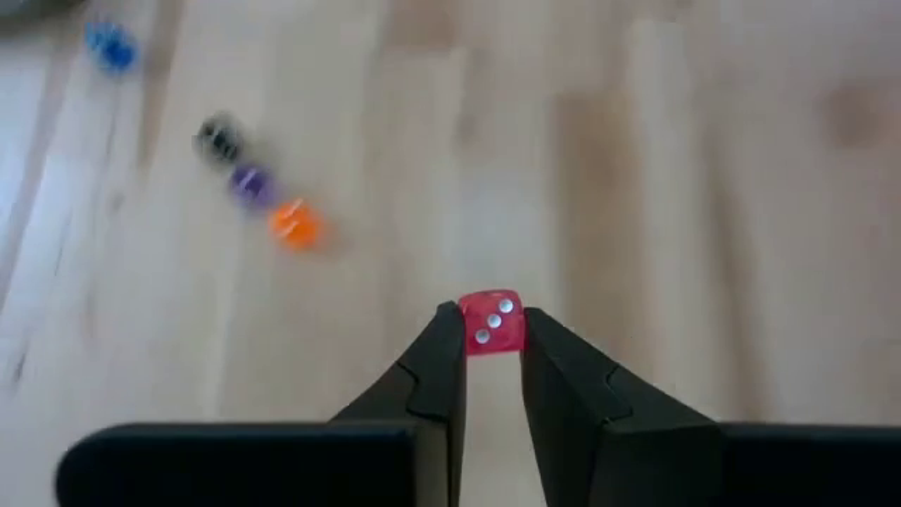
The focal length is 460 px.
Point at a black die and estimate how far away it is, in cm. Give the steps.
Pixel: (220, 142)
Edges: (208, 119), (231, 164)
Size in pixels = sqrt((231 - 208)^2 + (164 - 119)^2) = 51 px
Actual size ≈ 2.2 cm
Depth = focal length * actual size / size in pixels = 460 * 2.2 / 51 = 19.8 cm
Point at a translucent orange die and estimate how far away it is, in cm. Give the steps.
Pixel: (296, 224)
Edges: (278, 207), (314, 244)
Size in pixels = sqrt((314 - 278)^2 + (244 - 207)^2) = 52 px
Actual size ≈ 2.1 cm
Depth = focal length * actual size / size in pixels = 460 * 2.1 / 52 = 18.6 cm
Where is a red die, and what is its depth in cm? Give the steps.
Pixel: (489, 307)
Edges: (488, 290), (497, 353)
Size in pixels = sqrt((497 - 488)^2 + (353 - 290)^2) = 64 px
Actual size ≈ 1.3 cm
Depth = focal length * actual size / size in pixels = 460 * 1.3 / 64 = 9.3 cm
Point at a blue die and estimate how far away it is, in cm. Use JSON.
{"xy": [110, 41], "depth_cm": 20.0}
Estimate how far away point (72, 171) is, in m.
0.19
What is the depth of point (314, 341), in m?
0.18
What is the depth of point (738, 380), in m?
0.19
